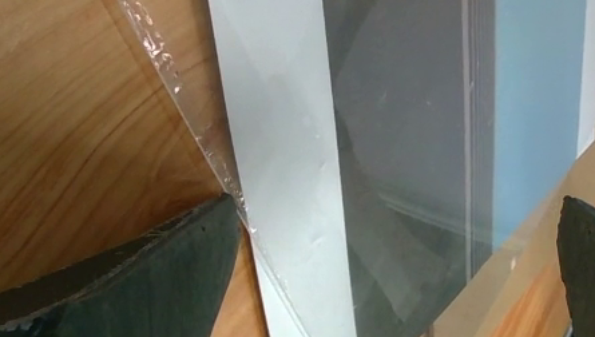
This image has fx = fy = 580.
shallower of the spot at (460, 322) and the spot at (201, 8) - the spot at (201, 8)
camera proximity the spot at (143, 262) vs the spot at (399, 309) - the spot at (143, 262)
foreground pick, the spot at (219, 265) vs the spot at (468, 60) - the spot at (219, 265)
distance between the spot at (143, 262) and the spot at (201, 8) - 0.06 m
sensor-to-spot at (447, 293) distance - 0.26 m
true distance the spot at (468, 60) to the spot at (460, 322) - 0.14 m
